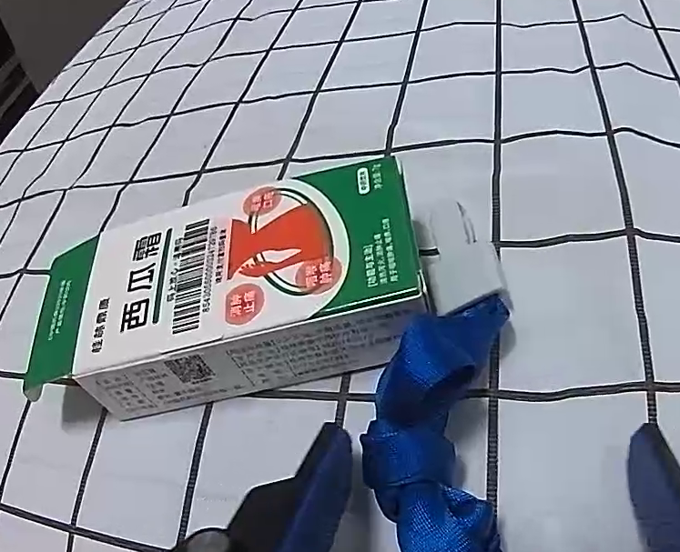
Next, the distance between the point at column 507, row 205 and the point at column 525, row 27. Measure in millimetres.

122mm

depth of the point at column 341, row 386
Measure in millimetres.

144mm

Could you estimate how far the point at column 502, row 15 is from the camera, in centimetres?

24.5cm

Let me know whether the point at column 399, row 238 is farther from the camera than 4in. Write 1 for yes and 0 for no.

1

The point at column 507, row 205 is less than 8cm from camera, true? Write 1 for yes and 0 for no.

0

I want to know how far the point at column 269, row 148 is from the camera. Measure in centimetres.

21.7cm

